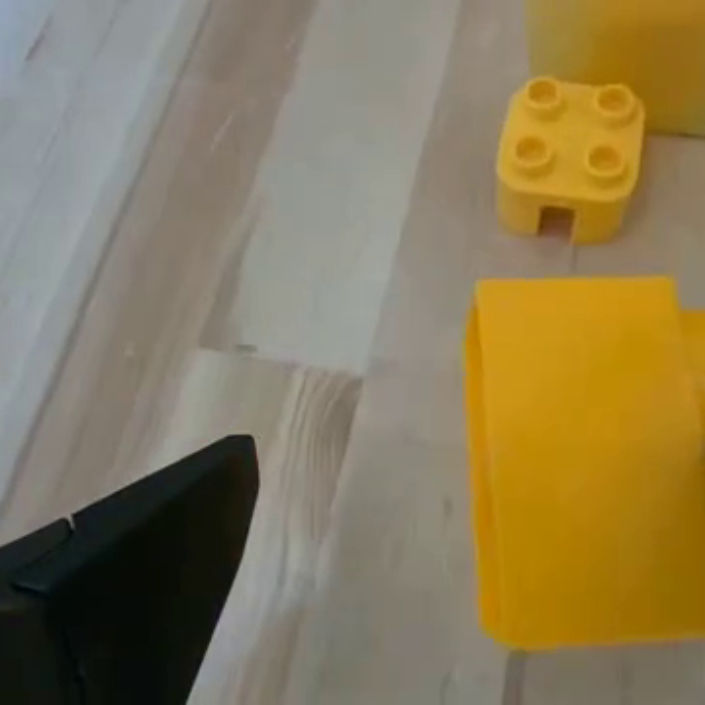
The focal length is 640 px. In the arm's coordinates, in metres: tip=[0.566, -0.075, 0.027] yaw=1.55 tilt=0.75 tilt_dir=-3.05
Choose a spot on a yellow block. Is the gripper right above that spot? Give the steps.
Yellow block: at (598, 461)
Spot straight below the gripper: (493, 471)
Offset right in the image ~ 0.018 m
Offset up in the image ~ 0.001 m
Image right, in the arm's axes = (cos(yaw), sin(yaw)) = (cos(1.55), sin(1.55)) = (0.021, 1.000)
Image up, in the arm's axes = (-sin(yaw), cos(yaw)) = (-1.000, 0.021)
Move = offset right * image right + offset up * image up = 0.018 * (0.021, 1.000) + 0.001 * (-1.000, 0.021) = (-0.001, 0.018) m
New position = tip + move = (0.566, -0.075) + (-0.001, 0.018) = (0.565, -0.057) m
Distance to move = sqrt((-0.001)**2 + 0.018**2) = 0.018 m
Lined up (within 0.02 m)? 0.018 < 0.02, so yes
